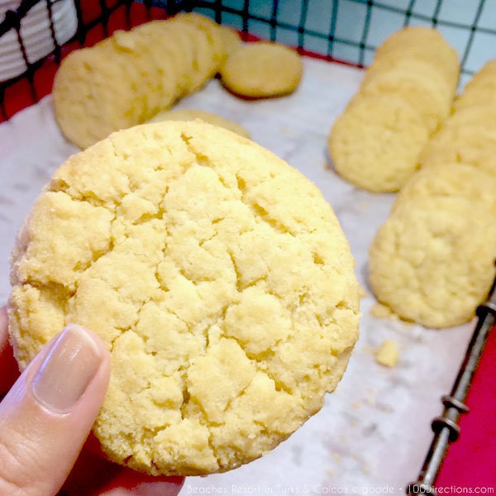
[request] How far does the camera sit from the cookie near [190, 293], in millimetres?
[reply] 147
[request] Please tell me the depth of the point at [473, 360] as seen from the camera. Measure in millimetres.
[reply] 194
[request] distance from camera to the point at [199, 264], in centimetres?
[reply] 14.7
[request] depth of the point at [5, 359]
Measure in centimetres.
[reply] 18.8
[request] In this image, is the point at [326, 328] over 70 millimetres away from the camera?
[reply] Yes
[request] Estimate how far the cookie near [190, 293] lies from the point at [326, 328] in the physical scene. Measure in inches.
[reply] 1.0
